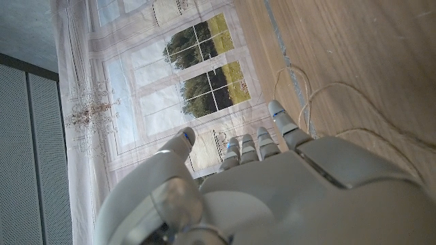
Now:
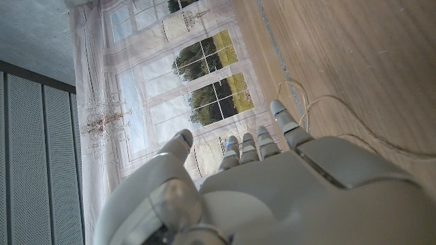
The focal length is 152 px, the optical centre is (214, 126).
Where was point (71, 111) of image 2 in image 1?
[60, 102]
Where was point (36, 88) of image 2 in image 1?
[20, 76]
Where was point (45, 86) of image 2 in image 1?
[30, 75]
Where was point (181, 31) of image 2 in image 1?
[173, 14]
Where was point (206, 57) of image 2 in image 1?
[199, 43]
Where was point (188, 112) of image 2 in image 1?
[180, 103]
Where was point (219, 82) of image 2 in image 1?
[214, 70]
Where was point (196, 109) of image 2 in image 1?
[189, 100]
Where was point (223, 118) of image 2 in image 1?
[217, 109]
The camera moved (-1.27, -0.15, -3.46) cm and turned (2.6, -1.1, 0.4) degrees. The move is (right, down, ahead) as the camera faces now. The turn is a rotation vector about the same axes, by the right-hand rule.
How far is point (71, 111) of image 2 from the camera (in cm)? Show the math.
Same point in image 1: (60, 102)
Lens distortion: small
Corrected for the turn = (60, 102) rotated by (-2.6, 1.1, -0.4) degrees = (67, 110)
Disparity in x = 67 - 71 = -4 px, too small to triangulate
Depth ≈ 140.5 cm
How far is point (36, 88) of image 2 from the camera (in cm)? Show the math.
Same point in image 1: (20, 76)
Lens distortion: small
Corrected for the turn = (20, 76) rotated by (-2.6, 1.1, -0.4) degrees = (30, 86)
Disparity in x = 30 - 36 = -6 px, too small to triangulate
Depth ≈ 121.2 cm
